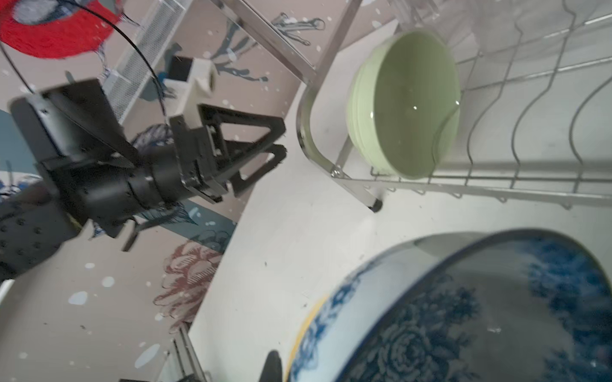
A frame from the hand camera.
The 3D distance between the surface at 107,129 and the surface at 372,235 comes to 30.1 cm.
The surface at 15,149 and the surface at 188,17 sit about 45.6 cm from each other.
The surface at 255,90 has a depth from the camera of 80.1 cm.
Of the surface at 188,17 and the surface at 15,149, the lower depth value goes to the surface at 15,149.
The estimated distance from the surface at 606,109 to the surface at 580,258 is 20.5 cm.
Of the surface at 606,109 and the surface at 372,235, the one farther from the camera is the surface at 372,235.
